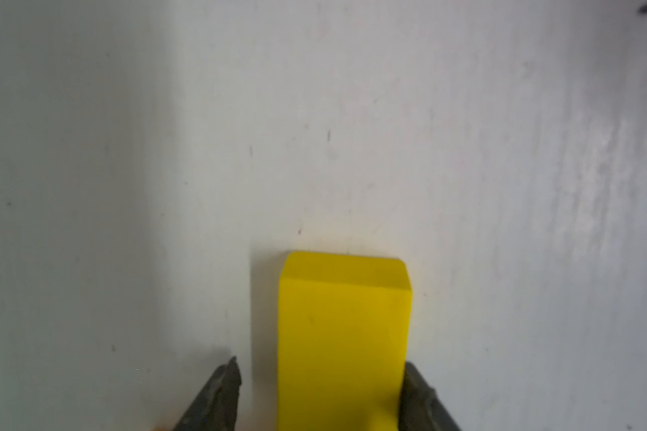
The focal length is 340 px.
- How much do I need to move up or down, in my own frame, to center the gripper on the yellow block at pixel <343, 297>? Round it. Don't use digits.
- Three centimetres up.
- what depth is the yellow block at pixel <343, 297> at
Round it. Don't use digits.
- Eight centimetres.
